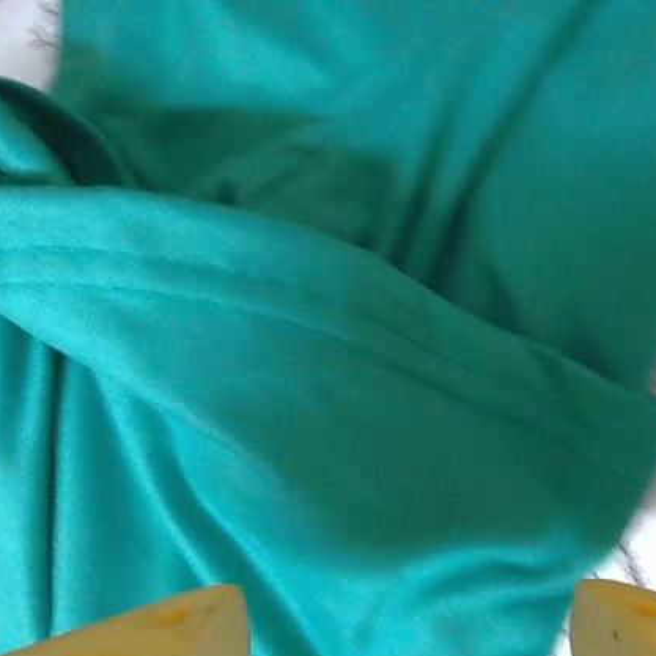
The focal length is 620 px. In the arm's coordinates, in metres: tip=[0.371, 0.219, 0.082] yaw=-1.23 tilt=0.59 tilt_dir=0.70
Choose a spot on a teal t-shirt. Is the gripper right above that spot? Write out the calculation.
Teal t-shirt: pixel (315, 279)
Spot straight below the gripper: (451, 560)
Error right in the image ≈ -0.023 m
Error up in the image ≈ 0.059 m
Image right, in the arm's axes = (cos(yaw), sin(yaw)) = (cos(-1.23), sin(-1.23)) = (0.334, -0.942)
Image up, in the arm's axes = (-sin(yaw), cos(yaw)) = (0.942, 0.334)
Move = error right × image right + error up × image up = -0.023 × (0.334, -0.942) + 0.059 × (0.942, 0.334) = (0.048, 0.041) m
New position = tip + move = (0.371, 0.219) + (0.048, 0.041) = (0.419, 0.260) m
Distance to move = √(0.048² + 0.041²) = 0.063 m
Lined up (within 0.02 m)? 0.063 ≥ 0.02, so no
